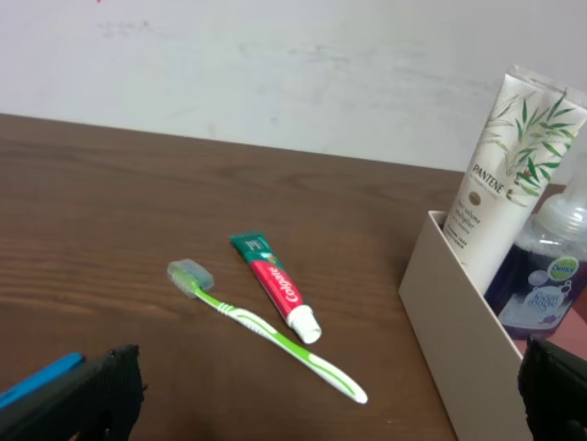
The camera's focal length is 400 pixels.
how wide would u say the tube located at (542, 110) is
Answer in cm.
That'd be about 5.3 centimeters.
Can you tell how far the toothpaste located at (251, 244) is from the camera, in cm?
37.7 centimeters or so.
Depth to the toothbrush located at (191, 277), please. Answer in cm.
The depth is 32.6 centimeters.
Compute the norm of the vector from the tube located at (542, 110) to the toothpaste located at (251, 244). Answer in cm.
Just about 25.9 centimeters.
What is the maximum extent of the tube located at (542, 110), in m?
My estimate is 0.126 meters.
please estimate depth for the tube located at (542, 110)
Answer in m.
It's about 0.238 meters away.
